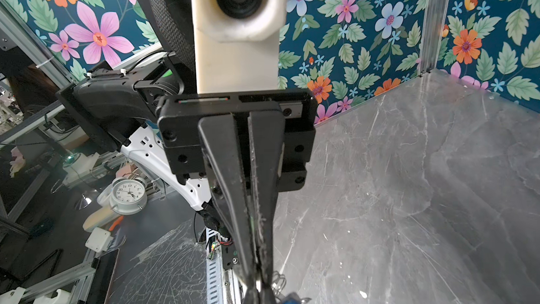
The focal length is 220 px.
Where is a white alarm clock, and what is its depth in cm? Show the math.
Position in the image: (129, 198)
Edge pixels: (128, 179), (128, 214)
Span in pixels = 214 − 179 = 35 px
True span ≈ 11.6 cm
Depth = focal length × true span / span in pixels = 220 × 11.6 / 35 = 72.9 cm
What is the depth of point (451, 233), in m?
0.416
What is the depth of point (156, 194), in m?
0.814
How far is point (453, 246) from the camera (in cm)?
40.1
